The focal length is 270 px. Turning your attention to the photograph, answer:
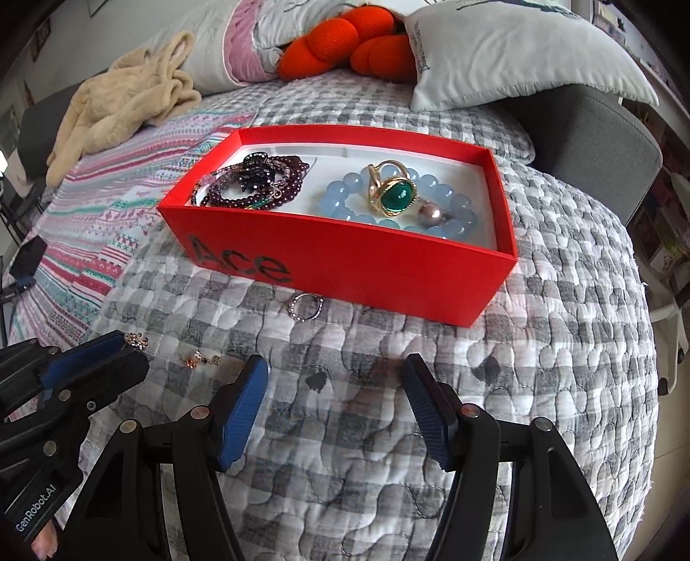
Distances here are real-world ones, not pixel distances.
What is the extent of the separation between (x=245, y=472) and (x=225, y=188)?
16.1 centimetres

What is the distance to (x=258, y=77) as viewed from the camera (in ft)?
1.844

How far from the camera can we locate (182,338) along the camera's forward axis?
0.137m

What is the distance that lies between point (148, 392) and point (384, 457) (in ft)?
0.434

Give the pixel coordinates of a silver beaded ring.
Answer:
(306, 307)

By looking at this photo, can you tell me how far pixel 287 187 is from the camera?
135 mm

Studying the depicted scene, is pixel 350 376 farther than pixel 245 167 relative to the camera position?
No

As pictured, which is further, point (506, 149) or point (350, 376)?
point (506, 149)

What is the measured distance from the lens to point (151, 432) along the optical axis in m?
0.062

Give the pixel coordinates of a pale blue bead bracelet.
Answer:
(345,194)

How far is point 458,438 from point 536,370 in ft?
0.271

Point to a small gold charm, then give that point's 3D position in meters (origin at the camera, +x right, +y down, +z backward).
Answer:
(203, 358), at (-0.074, 0.037, -0.129)

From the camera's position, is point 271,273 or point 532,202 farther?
point 532,202

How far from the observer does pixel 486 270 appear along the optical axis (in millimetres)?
89

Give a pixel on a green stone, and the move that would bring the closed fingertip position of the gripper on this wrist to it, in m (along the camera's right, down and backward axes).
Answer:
(395, 194), offset (0.025, -0.081, 0.015)

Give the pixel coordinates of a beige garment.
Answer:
(125, 104)

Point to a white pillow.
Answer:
(518, 48)

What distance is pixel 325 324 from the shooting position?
138 mm

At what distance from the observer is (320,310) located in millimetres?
143

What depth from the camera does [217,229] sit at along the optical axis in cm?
12.1

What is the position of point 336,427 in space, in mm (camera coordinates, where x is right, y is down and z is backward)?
(-1, 61, -108)

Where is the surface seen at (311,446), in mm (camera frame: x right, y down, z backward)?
(-12, 69, -104)

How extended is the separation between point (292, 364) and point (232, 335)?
0.128ft
